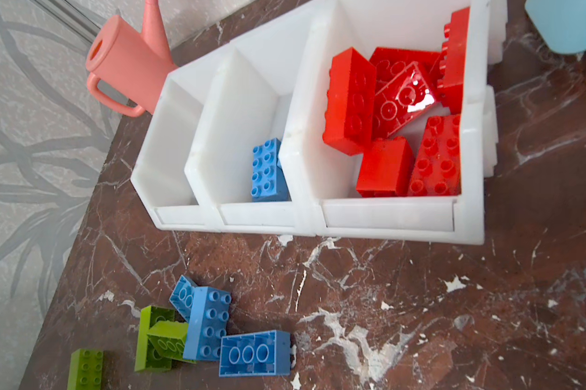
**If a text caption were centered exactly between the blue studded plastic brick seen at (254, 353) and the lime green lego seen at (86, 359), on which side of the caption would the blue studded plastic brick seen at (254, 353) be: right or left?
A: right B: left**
A: right

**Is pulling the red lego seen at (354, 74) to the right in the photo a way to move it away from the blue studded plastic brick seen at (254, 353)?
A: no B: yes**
B: yes

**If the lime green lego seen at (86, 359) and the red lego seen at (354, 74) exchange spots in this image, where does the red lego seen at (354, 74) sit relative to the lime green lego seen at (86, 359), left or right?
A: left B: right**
A: left

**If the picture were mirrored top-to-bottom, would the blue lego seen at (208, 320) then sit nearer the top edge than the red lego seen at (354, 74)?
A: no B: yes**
B: yes

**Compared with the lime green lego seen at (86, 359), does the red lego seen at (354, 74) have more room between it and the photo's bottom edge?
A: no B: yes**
B: yes

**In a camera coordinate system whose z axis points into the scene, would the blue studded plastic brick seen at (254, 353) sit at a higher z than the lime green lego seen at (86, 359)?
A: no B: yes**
A: no

